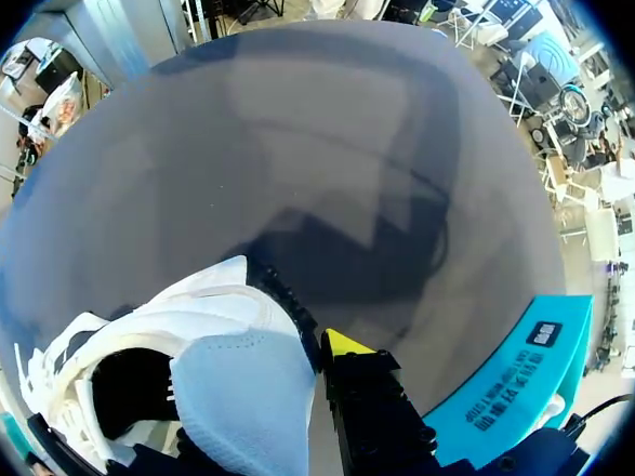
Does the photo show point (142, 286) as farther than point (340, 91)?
No

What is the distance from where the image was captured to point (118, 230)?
0.602 ft

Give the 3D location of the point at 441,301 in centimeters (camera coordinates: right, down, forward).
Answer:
(14.8, 7.3, 23.5)

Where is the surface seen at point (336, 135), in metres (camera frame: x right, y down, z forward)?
(0.023, -0.116, 0.241)

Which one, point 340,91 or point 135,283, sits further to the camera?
point 340,91

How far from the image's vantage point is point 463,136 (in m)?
0.285

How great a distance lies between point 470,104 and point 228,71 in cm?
41.9

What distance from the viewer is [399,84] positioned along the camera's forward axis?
0.277 meters

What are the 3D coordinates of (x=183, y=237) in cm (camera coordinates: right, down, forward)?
(-13.1, -0.1, 19.8)

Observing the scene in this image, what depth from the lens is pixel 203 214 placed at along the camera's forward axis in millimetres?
204

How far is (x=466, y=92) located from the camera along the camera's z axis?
0.316m

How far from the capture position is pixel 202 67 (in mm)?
229

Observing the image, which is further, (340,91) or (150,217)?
(340,91)

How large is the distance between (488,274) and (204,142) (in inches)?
15.71

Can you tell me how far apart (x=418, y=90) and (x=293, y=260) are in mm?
323

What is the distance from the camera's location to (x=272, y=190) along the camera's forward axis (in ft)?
0.720

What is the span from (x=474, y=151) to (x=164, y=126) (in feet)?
1.451

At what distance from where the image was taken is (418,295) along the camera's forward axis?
0.755 ft

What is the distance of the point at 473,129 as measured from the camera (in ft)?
0.968

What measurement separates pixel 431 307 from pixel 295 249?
6.57 inches

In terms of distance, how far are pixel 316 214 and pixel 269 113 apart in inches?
5.24
